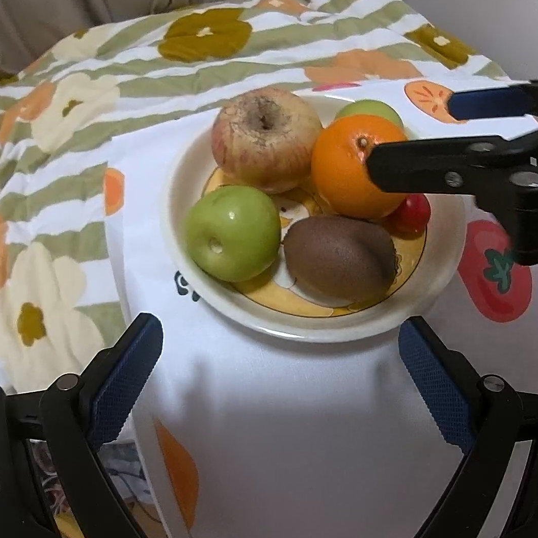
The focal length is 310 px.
How far from the camera would you say the brown kiwi is? roughly 6.0 inches
What would the brown kiwi measure tip to tip? roughly 2.5 inches
I'm wondering whether the brown kiwi is less wide than 0.8 inches. Yes or no? no
Would a ruler show the green apple at (234,226) as wider than 4 inches? Yes or no? no
Find the depth of the small red fruit at (409,219). roughly 7.3 inches
Camera-to-large orange at (341,150) range? roughly 6.0 inches
Tell me the distance from the viewpoint to the green apple at (234,226). roughly 6.0 inches
